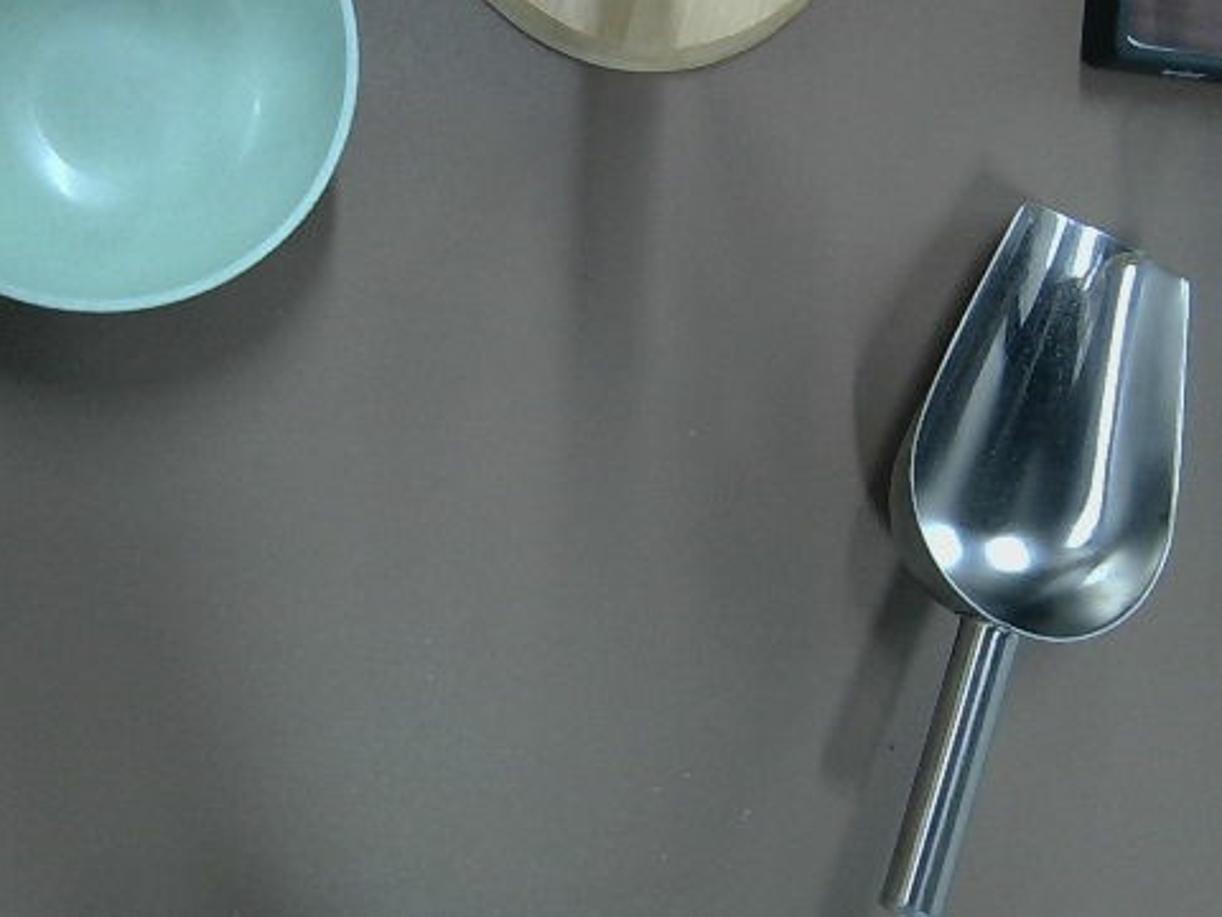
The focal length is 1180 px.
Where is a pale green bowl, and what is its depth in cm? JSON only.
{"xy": [82, 34], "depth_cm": 34.6}
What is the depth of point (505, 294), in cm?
38.0
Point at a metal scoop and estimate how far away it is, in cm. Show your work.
Position in the image: (1032, 497)
Opposite edges: (891, 521), (1112, 626)
Apparent size = √((1112 − 891)² + (626 − 521)²) = 245 px
Actual size ≈ 7.9 cm
Depth = focal length × actual size / apparent size = 1180 × 7.9 / 245 = 38.0 cm
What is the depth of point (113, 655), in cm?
36.5
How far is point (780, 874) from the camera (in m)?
0.410
